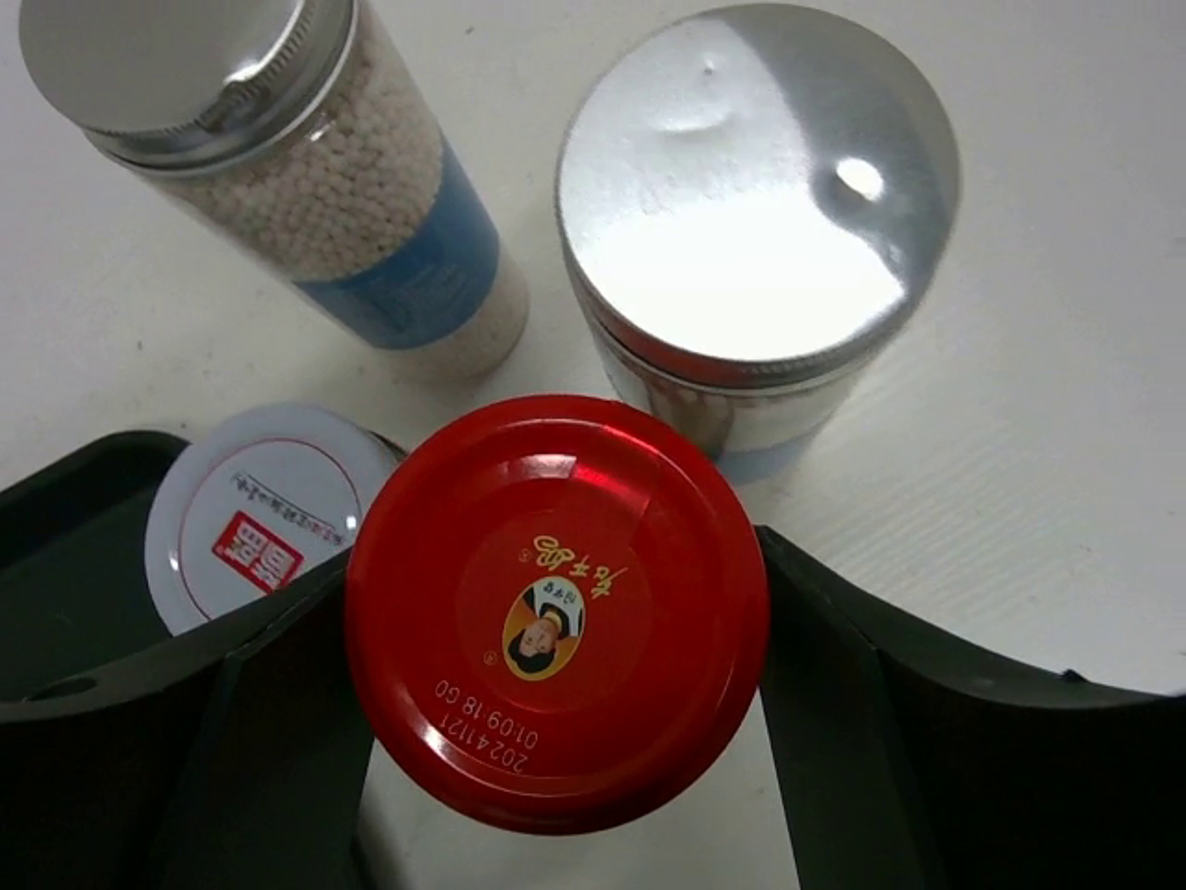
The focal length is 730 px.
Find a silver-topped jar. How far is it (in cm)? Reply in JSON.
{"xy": [760, 171], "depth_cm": 10.1}
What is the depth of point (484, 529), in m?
0.113
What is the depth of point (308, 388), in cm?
27.1
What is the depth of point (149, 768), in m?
0.065
